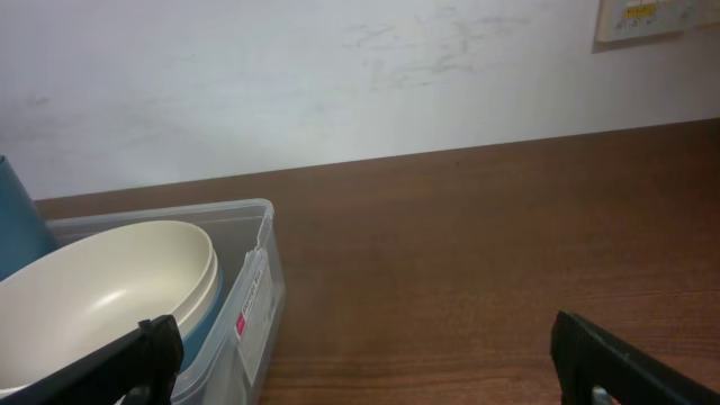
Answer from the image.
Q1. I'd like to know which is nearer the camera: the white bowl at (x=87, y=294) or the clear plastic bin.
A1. The clear plastic bin.

